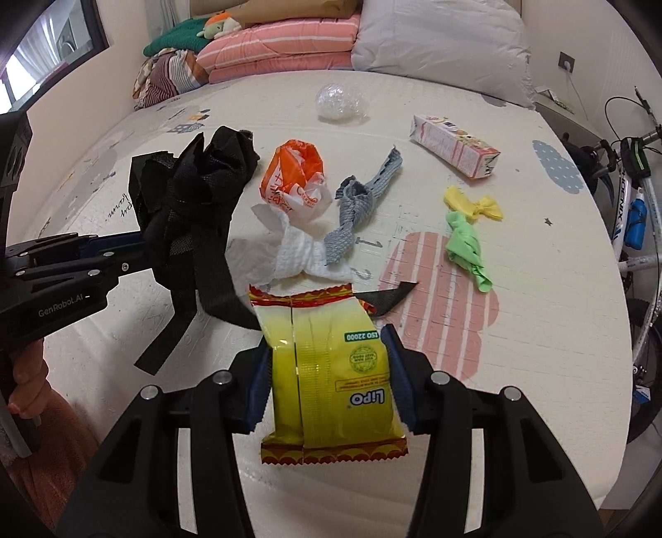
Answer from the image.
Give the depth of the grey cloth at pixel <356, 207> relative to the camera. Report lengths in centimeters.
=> Depth: 22.7 centimeters.
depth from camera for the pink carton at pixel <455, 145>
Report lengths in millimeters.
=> Its depth is about 253 millimeters.
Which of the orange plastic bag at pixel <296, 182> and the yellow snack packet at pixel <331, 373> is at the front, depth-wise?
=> The yellow snack packet is the nearer one.
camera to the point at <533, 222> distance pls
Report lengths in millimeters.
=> Approximately 227 millimeters.
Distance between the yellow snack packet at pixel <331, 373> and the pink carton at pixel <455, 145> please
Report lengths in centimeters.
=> About 28.8 centimeters apart.
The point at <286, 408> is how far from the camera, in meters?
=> Estimated at 0.088 meters.
